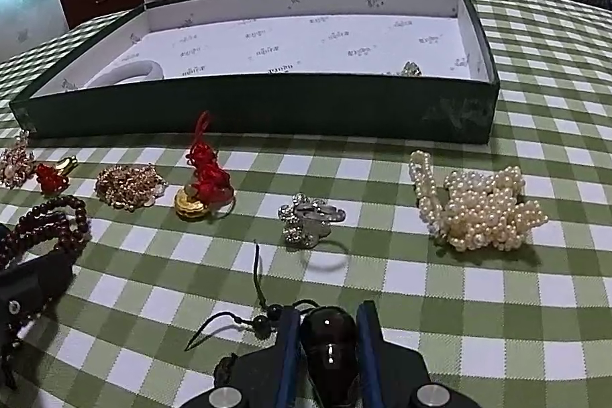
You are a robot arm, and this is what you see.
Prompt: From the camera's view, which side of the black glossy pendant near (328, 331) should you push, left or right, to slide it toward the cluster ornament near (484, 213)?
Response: Left.

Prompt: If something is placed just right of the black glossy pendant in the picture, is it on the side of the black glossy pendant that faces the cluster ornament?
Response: Yes.

